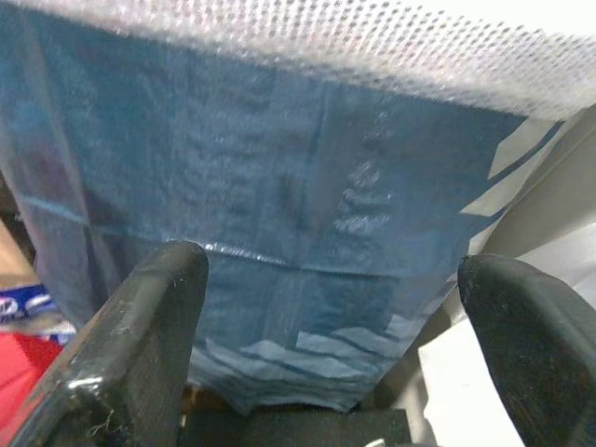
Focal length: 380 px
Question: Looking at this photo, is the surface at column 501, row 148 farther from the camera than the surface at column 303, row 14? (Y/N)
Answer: Y

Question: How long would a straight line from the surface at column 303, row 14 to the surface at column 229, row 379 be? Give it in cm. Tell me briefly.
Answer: 52.4 centimetres or so.

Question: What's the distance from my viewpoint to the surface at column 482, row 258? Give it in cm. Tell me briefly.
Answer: 9.5 centimetres, roughly.

